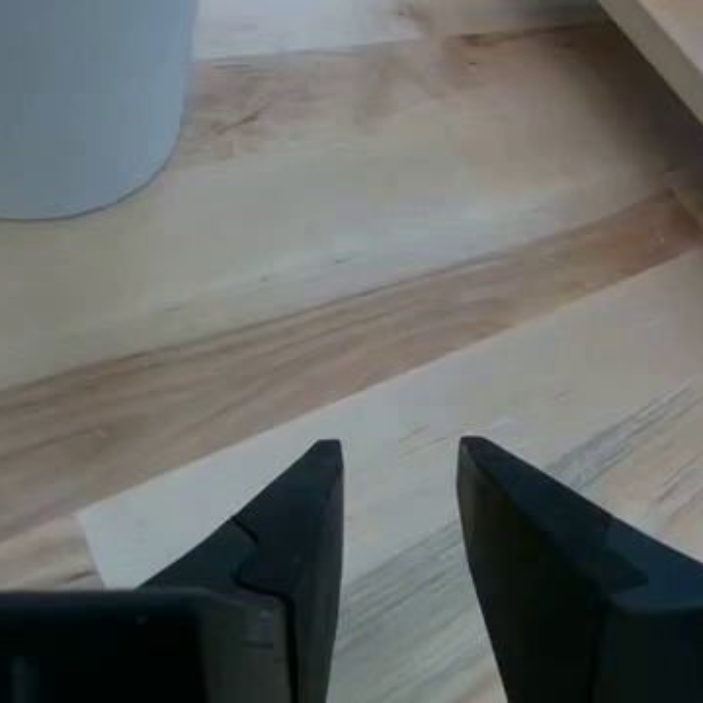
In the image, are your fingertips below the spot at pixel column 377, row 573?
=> no
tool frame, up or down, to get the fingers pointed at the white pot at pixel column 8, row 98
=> up
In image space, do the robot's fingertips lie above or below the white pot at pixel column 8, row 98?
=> below
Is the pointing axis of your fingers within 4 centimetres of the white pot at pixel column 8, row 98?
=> no
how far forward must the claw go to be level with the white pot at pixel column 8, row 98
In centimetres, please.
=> 4.4 centimetres
